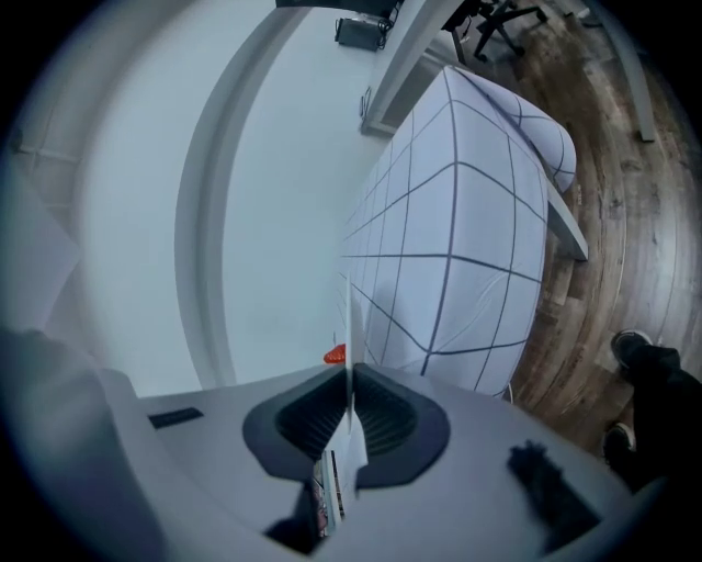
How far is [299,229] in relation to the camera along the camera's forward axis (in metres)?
0.663

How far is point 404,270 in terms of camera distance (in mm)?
158

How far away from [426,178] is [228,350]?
1.040m

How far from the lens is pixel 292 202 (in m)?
0.632

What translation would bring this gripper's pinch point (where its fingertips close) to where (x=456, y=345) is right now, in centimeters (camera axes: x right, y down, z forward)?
(8.6, -0.4, 0.4)

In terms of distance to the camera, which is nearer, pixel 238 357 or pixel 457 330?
pixel 457 330

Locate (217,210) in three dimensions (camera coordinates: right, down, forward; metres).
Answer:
(-0.597, -0.312, 0.572)

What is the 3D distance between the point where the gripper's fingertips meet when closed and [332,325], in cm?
70.2

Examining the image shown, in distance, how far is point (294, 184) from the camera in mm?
617

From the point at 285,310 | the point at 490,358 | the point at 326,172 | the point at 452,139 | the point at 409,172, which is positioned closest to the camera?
the point at 452,139

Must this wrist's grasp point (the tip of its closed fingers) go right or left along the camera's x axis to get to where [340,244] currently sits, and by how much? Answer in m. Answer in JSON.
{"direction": "left", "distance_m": 0.051}

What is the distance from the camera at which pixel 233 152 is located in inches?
20.63

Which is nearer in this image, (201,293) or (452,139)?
(452,139)

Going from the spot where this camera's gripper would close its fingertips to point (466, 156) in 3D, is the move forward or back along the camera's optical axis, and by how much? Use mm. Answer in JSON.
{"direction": "back", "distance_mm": 19}

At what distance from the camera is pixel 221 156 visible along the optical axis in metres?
0.516

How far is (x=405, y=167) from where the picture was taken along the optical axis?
166mm

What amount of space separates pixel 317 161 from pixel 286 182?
15.9 centimetres

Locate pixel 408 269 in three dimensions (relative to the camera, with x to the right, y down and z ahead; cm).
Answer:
(5.1, -1.1, 15.0)

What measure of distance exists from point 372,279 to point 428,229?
143 mm

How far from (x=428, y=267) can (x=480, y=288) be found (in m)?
0.044

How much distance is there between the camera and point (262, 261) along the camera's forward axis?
66.1 cm

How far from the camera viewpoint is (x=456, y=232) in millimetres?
97

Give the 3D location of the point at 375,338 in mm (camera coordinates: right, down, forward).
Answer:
(30, 78, 217)

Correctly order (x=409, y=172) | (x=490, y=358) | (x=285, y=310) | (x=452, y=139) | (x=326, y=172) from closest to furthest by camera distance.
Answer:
(x=452, y=139) → (x=490, y=358) → (x=409, y=172) → (x=326, y=172) → (x=285, y=310)

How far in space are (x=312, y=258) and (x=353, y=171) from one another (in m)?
0.425

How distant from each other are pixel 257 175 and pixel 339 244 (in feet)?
1.552

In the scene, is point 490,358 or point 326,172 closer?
point 490,358
